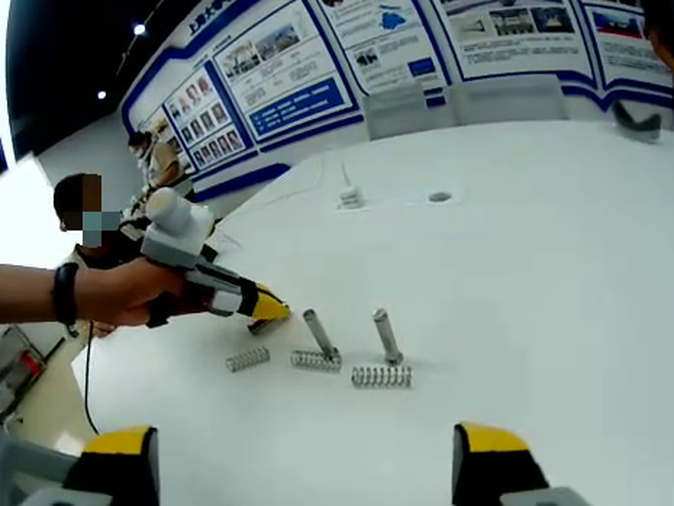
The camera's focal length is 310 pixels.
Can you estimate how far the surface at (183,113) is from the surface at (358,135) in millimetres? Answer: That's roughly 2168 millimeters.
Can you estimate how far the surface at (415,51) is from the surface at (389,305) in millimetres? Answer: That's roughly 2053 millimeters.
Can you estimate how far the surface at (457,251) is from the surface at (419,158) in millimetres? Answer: That's roughly 444 millimeters.
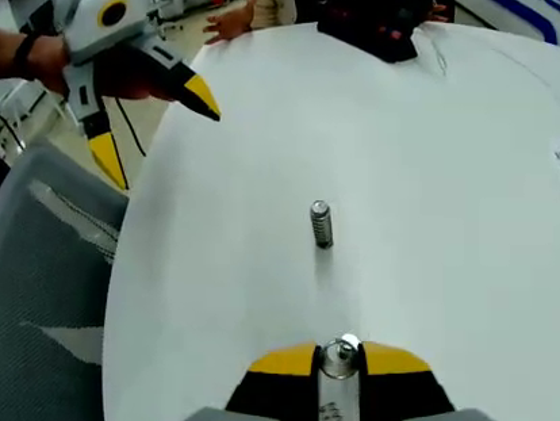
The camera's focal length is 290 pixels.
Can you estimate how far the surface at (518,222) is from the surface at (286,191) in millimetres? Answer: That's roughly 251 millimeters.
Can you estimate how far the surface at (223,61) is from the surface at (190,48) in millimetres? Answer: That's roughly 2606 millimeters.
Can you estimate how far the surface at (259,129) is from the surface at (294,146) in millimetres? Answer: That's roughly 62 millimeters.
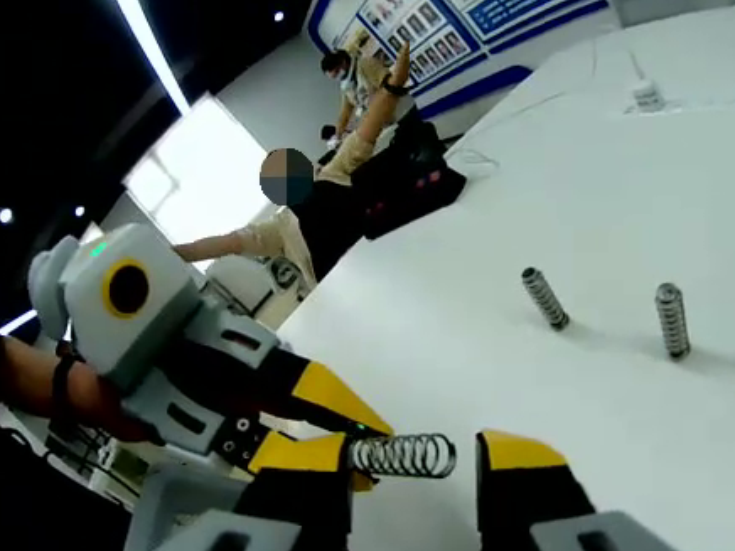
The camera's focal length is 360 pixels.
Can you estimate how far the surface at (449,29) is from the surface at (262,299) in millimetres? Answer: That's roughly 3775 millimeters.
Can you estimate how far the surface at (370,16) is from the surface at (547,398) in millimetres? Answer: That's roughly 3814 millimeters.
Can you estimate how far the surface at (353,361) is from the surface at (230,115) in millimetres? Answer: That's roughly 4498 millimeters.
